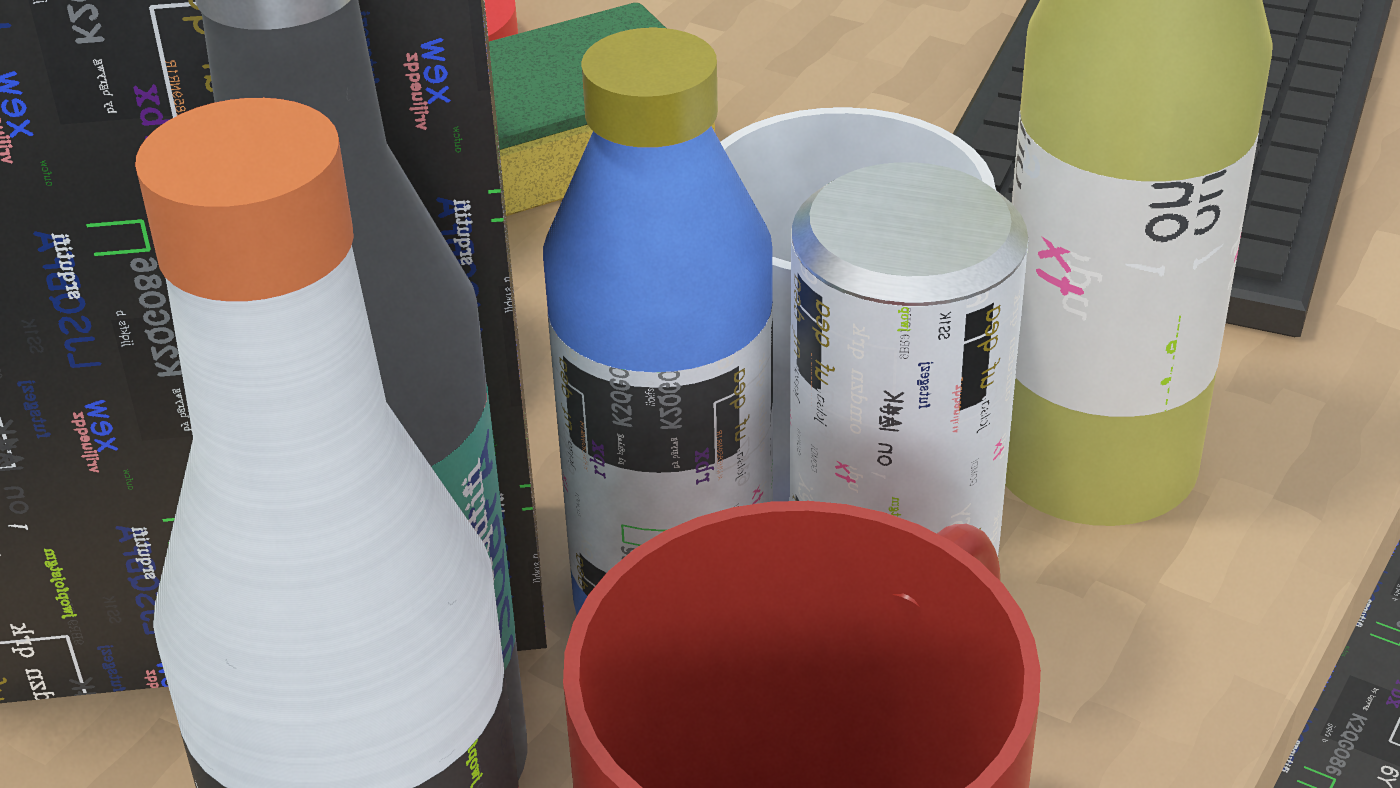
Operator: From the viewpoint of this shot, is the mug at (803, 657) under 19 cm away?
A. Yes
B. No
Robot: B. No
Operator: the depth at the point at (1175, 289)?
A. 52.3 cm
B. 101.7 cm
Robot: A. 52.3 cm
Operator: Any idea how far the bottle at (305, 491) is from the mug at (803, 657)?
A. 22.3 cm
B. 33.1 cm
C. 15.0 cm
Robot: C. 15.0 cm
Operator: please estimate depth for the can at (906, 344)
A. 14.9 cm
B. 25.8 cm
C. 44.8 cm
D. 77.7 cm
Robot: C. 44.8 cm
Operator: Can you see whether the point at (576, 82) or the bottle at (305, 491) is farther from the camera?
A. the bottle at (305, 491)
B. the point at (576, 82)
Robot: B. the point at (576, 82)
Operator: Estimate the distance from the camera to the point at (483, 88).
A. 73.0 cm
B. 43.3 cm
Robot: B. 43.3 cm
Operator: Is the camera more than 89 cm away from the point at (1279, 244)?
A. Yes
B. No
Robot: B. No
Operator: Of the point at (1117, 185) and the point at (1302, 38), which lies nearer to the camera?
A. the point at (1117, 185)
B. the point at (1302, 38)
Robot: A. the point at (1117, 185)
